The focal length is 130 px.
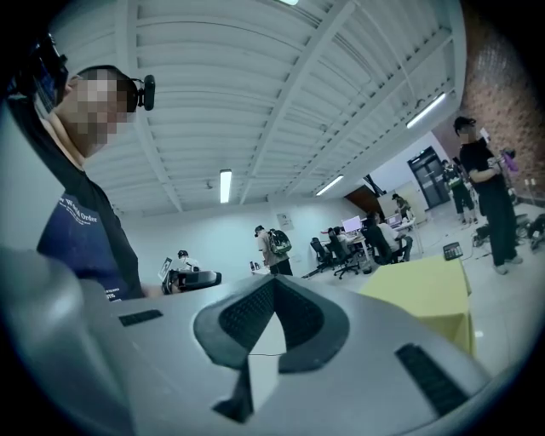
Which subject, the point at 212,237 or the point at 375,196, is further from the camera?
the point at 375,196

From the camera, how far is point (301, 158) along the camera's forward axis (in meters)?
2.924

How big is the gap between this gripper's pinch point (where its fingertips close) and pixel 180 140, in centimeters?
231.1

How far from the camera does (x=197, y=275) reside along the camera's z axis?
0.677ft

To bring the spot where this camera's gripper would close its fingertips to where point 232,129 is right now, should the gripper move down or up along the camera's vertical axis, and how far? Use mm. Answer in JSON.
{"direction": "up", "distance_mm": 1342}

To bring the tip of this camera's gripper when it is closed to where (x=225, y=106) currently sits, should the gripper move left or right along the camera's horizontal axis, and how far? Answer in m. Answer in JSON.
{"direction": "left", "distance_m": 0.629}

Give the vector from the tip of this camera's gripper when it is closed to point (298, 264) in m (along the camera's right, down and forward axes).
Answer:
(0.760, 1.498, 3.671)

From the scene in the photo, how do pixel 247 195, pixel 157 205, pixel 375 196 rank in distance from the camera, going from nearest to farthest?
pixel 157 205 → pixel 247 195 → pixel 375 196

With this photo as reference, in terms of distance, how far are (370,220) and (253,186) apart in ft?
9.728

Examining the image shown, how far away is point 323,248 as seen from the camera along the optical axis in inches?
150.95

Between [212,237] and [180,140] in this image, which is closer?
[180,140]

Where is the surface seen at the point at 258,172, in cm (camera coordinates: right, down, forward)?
(-37.8, -101.3, 302.0)

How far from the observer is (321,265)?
4001mm

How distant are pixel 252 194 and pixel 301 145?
85.75 inches

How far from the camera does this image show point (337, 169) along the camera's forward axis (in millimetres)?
3931

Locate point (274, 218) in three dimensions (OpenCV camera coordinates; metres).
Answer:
(0.018, 0.135, 4.060)

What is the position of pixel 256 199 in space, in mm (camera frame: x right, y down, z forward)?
(-575, -483, 4228)

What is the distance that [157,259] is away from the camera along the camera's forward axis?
2535mm

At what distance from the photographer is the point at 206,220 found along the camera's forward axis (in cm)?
337.1

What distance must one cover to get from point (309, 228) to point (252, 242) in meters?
2.070

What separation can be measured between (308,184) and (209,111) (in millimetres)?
3717

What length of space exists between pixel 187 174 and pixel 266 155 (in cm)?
165.0

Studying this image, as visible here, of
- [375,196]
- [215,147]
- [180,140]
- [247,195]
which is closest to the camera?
[180,140]

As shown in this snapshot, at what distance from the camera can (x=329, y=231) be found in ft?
9.646

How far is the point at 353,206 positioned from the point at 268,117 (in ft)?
20.319

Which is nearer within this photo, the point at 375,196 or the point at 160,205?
the point at 160,205

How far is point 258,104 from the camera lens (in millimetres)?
1429
